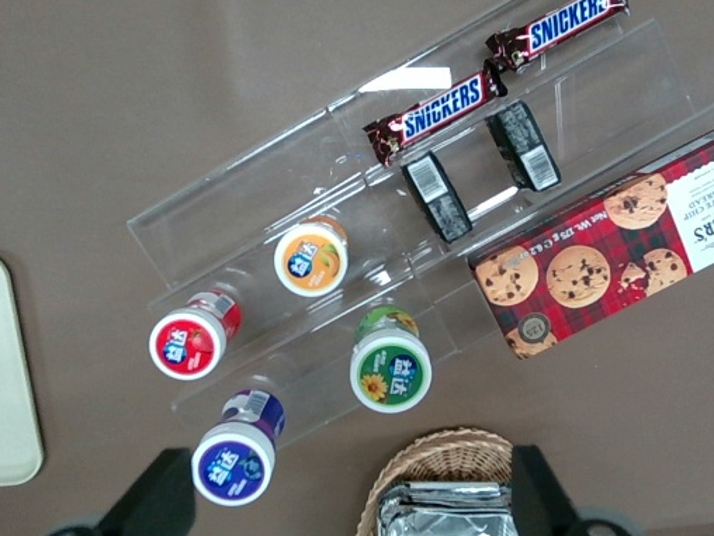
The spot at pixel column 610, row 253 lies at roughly 40.2 cm from the camera.
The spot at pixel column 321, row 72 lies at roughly 54.3 cm from the camera.
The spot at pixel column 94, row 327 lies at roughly 59.9 cm from the camera.
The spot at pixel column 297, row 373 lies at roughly 53.1 cm from the camera.
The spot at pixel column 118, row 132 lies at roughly 56.1 cm from the camera.
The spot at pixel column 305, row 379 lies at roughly 53.1 cm from the camera.
